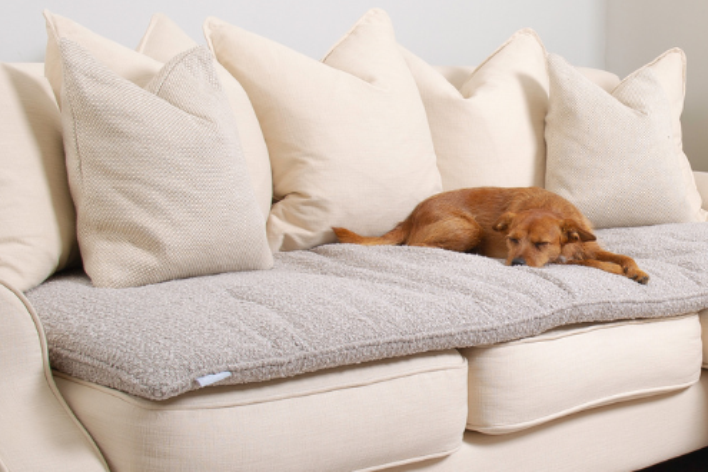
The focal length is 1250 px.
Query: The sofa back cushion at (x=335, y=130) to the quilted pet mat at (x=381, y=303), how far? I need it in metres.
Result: approximately 0.79 m
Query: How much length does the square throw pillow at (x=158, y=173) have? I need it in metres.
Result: approximately 0.51 m
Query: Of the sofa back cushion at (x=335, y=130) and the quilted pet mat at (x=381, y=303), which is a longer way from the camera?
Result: the sofa back cushion
